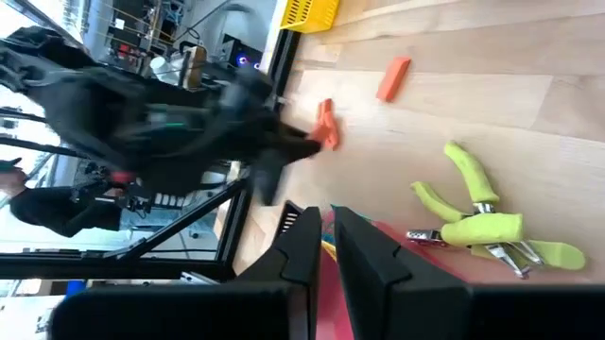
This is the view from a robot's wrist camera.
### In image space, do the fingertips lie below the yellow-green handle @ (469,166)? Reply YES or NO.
YES.

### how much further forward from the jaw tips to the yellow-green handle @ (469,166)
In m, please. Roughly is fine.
0.16m forward.

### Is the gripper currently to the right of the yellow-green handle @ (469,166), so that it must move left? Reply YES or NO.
NO

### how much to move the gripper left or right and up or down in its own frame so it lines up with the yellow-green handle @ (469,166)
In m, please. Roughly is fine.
0.14m right and 0.04m down.

